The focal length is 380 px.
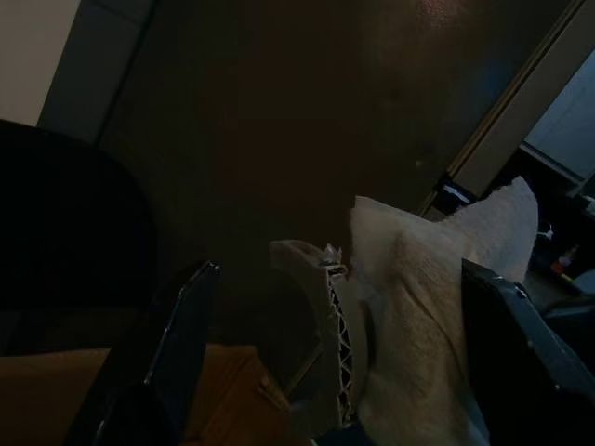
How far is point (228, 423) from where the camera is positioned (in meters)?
0.509

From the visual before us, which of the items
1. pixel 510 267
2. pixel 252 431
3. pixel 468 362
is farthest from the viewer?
pixel 252 431

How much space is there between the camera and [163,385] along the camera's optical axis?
69mm

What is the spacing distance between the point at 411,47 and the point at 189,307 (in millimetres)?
568

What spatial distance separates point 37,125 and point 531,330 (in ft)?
1.851

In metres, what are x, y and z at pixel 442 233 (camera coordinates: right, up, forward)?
(0.037, -0.003, 0.101)

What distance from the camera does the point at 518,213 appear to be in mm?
120

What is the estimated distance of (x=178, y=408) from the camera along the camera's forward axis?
0.075 m

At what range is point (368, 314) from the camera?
0.326 feet

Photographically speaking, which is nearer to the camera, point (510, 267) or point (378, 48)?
point (510, 267)

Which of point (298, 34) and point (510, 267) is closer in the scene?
point (510, 267)

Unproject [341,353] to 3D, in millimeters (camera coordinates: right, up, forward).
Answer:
(10, -33, 94)

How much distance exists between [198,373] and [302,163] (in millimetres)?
518

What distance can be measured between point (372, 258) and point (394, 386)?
0.032 meters

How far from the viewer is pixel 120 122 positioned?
1.964 feet

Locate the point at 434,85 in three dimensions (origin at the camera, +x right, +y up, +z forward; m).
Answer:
(0.195, 0.200, 0.556)

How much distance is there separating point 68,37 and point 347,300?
500 mm

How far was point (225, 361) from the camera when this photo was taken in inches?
18.94

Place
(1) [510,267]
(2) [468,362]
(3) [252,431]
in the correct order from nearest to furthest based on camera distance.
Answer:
1. (2) [468,362]
2. (1) [510,267]
3. (3) [252,431]

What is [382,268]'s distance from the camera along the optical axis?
0.099m

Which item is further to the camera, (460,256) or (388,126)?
(388,126)

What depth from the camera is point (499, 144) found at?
57.2cm

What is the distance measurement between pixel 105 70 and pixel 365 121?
15.09 inches
